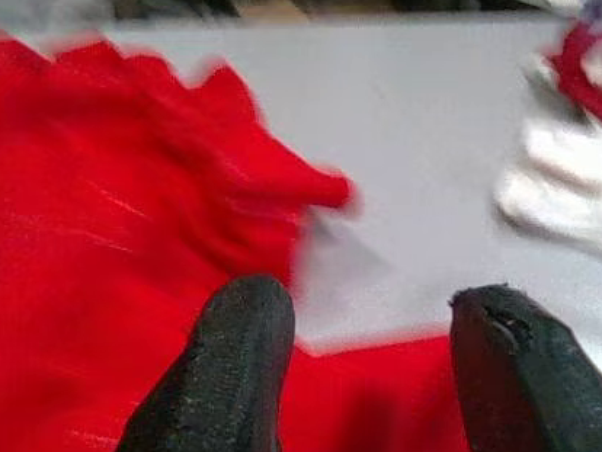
What is the depth value of point x=226, y=393?
6.4 cm.
What is the depth value of point x=524, y=263?
27.8 cm.
What is the depth value of point x=562, y=333?
7.3 cm.
What is the depth value of point x=186, y=406?
6.3 cm.
What is the depth value of point x=521, y=231?
30.1 cm.
What is the depth value of point x=538, y=141?
37.8 cm.
